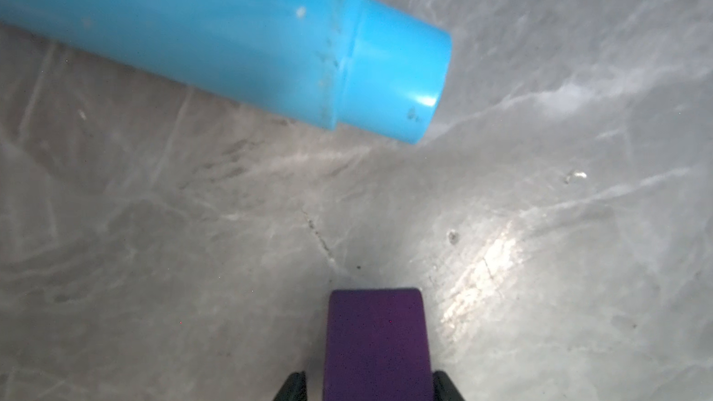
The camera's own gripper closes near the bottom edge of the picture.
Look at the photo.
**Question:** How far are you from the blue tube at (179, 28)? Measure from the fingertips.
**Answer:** 9.8 centimeters

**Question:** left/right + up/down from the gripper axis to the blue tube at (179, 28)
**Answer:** 3.5 centimeters left and 9.1 centimeters up

